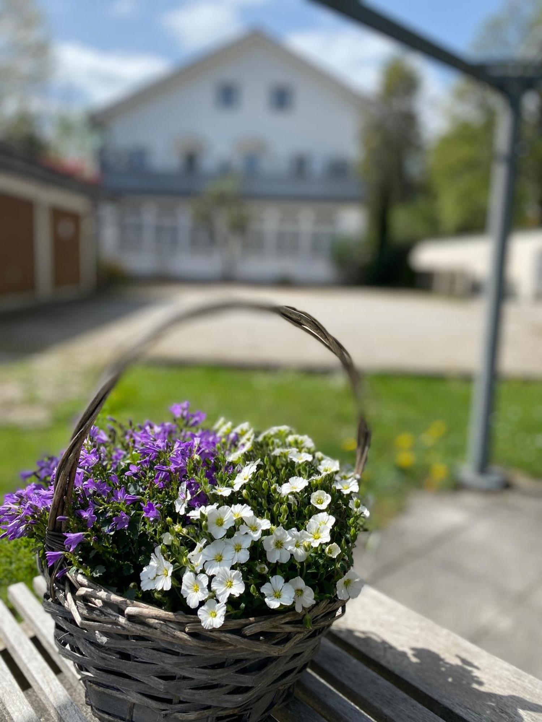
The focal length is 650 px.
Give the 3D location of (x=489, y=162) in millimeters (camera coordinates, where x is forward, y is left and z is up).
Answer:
(26688, -8904, 8092)

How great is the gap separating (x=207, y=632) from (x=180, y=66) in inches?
1167

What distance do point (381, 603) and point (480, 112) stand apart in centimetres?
2881

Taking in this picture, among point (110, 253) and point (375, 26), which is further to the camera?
point (110, 253)

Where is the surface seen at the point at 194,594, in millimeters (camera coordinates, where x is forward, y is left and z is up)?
(887, 104, -317)

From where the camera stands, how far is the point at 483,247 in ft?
75.0

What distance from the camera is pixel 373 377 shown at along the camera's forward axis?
7.34m

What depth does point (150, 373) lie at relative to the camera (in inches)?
279

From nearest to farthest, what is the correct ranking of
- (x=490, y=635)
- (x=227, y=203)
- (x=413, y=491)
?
1. (x=490, y=635)
2. (x=413, y=491)
3. (x=227, y=203)

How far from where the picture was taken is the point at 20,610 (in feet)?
4.56

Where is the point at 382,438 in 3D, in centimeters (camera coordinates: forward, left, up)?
(501, -85, -60)

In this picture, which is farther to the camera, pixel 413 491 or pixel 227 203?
pixel 227 203

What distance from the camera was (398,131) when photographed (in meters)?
28.7

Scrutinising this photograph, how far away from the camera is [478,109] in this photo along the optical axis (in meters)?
26.8

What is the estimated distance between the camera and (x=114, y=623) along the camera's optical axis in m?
0.90

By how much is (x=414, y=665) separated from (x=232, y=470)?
53 cm

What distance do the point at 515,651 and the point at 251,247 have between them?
26.1 metres

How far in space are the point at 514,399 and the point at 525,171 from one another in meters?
20.2

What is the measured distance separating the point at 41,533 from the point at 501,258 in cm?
361

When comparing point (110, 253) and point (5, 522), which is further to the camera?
point (110, 253)

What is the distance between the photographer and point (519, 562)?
3.32 m

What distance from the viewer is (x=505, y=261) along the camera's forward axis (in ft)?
13.3

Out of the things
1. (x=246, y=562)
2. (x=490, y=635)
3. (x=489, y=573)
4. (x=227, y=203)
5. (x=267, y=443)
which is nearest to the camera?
(x=246, y=562)
